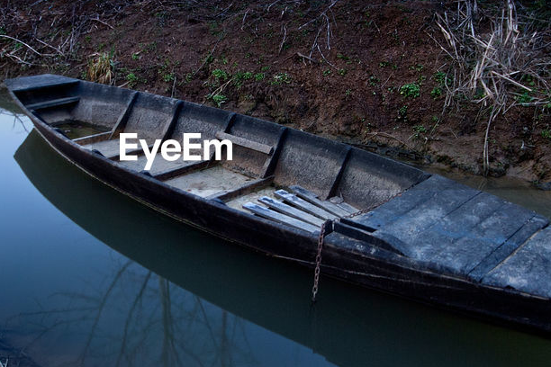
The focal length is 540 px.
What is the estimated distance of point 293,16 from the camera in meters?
8.89

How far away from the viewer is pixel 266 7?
9.30 m

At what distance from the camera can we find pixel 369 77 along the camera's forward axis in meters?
7.52

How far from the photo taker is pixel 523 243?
11.9 ft

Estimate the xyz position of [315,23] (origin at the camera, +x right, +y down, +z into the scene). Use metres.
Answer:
(0.65, -2.61, 8.58)

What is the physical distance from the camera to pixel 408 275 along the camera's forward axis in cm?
354

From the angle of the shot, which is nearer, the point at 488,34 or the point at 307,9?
the point at 488,34

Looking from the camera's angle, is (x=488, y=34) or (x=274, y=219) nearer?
(x=274, y=219)

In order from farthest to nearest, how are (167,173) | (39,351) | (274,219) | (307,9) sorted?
1. (307,9)
2. (167,173)
3. (274,219)
4. (39,351)

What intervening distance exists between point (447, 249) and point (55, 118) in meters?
6.06

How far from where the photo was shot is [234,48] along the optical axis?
8.72m

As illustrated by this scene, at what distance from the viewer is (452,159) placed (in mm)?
6541

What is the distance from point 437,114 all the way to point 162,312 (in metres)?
4.46

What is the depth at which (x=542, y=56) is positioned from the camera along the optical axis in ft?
22.9

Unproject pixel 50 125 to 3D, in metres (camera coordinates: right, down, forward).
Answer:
(-3.03, -0.79, 7.12)

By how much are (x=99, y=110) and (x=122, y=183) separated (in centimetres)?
266

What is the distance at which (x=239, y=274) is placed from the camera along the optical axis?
4.61 meters

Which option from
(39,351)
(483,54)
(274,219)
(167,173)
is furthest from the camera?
(483,54)

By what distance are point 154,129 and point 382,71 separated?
10.8 feet

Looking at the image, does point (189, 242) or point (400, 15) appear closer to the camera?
point (189, 242)

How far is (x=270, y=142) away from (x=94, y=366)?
9.87 feet

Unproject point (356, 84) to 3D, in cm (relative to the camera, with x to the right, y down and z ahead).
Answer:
(114, -142, 754)

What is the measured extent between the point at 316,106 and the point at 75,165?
3.35 m
